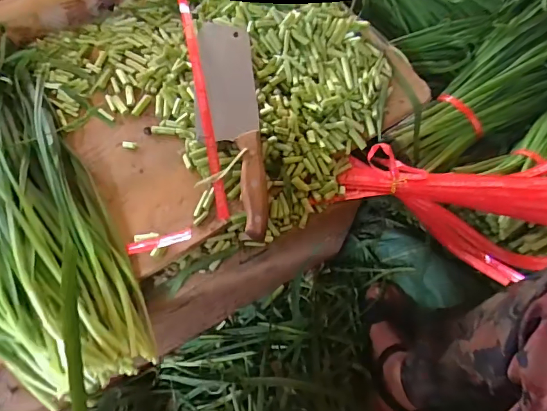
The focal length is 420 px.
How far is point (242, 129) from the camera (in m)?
0.470
